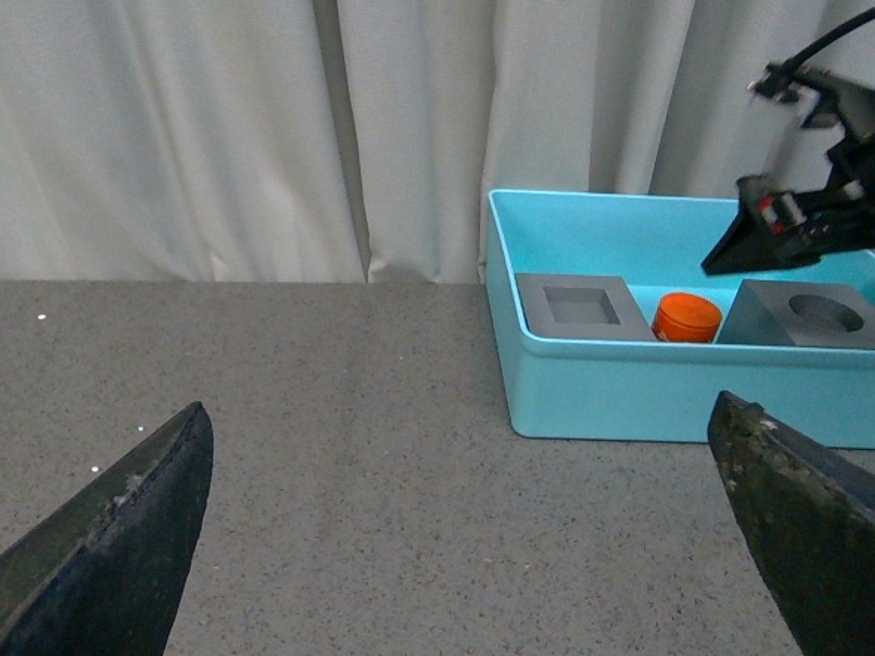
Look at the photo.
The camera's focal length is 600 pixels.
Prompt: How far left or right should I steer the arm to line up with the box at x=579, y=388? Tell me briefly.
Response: About 0.117 metres right.

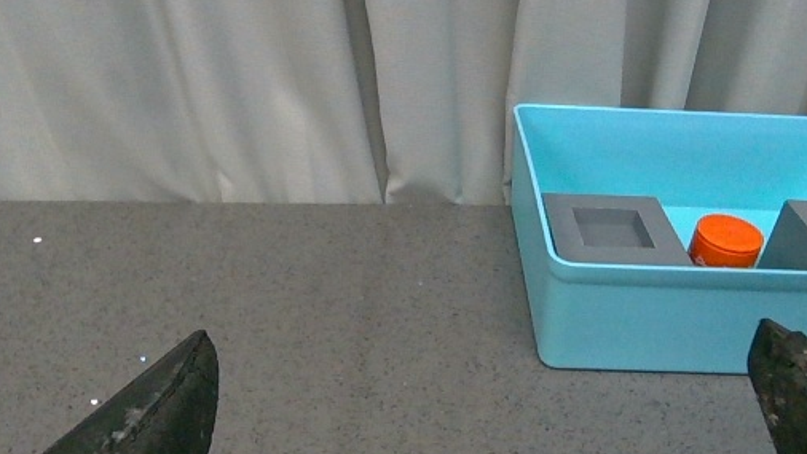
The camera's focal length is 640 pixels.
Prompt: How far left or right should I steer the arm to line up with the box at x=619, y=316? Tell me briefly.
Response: About 0.123 metres right.

